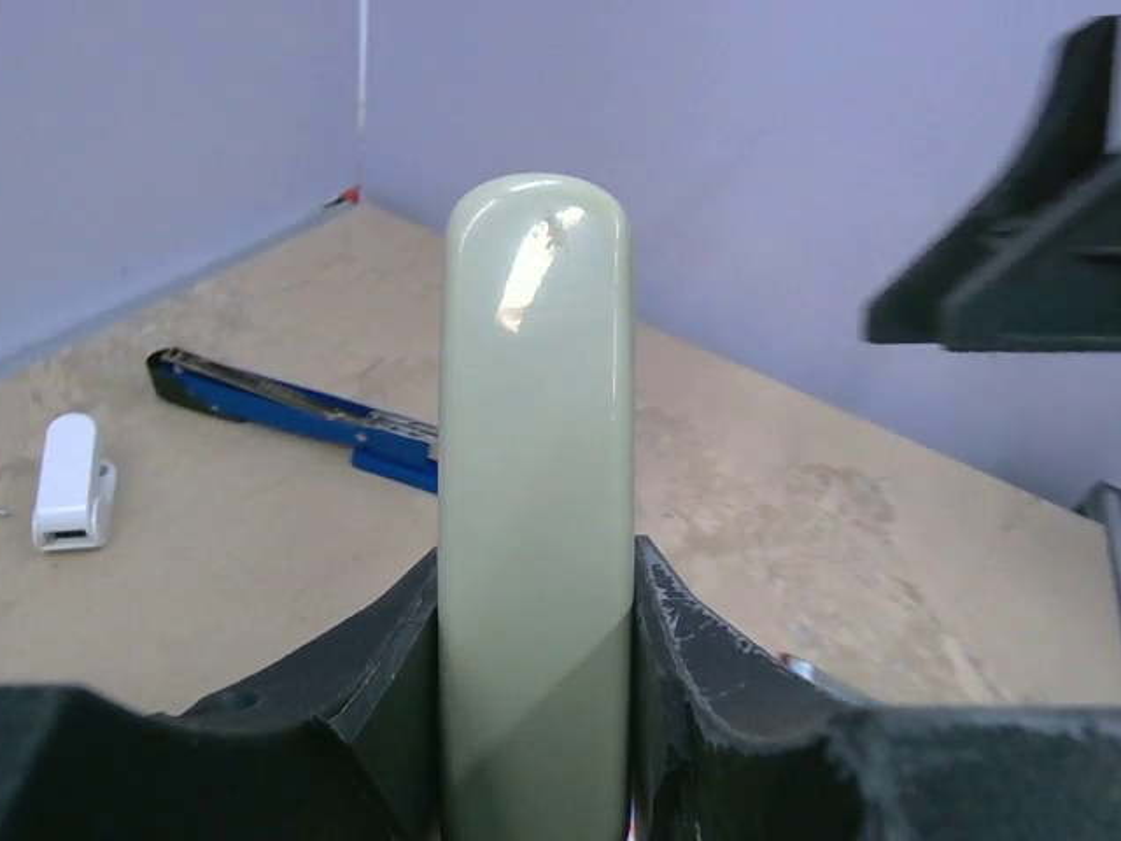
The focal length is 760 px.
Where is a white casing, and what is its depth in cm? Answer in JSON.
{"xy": [77, 473], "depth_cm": 37.2}
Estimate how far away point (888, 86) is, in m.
0.520
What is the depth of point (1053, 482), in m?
0.633
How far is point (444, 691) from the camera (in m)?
0.104
